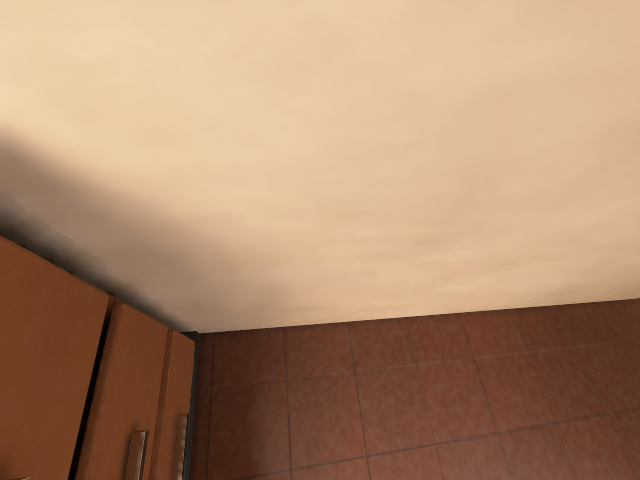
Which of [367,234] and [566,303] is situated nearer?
[367,234]

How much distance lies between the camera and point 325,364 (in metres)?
1.723

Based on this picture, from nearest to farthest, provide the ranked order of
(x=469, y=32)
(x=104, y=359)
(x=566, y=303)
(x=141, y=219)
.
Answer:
1. (x=469, y=32)
2. (x=141, y=219)
3. (x=104, y=359)
4. (x=566, y=303)

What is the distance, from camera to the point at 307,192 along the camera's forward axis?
0.514 meters

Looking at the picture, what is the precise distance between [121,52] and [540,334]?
2.680 meters

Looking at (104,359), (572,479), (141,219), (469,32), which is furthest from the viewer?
(572,479)

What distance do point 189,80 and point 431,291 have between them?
129.5 cm

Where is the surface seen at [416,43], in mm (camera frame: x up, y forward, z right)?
(208, 296, 102)

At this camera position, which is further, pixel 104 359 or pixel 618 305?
pixel 618 305

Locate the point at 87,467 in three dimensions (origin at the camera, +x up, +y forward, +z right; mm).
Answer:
(-488, 599, -498)

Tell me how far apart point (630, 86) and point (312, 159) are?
0.439 meters

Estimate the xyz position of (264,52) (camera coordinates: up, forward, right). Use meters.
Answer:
(0.193, 0.288, -0.057)

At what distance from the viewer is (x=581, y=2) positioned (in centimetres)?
27.7

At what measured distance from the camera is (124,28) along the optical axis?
0.257m

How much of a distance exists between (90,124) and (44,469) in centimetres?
58.1

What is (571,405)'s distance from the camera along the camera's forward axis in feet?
6.076

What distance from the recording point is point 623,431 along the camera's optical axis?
6.005 feet

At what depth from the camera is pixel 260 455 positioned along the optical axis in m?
1.473

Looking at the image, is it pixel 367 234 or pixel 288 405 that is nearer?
pixel 367 234

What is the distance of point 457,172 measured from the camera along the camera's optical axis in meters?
0.506

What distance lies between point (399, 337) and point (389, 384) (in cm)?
29.8

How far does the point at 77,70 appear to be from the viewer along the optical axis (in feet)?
0.935

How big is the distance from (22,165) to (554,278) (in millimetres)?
1845
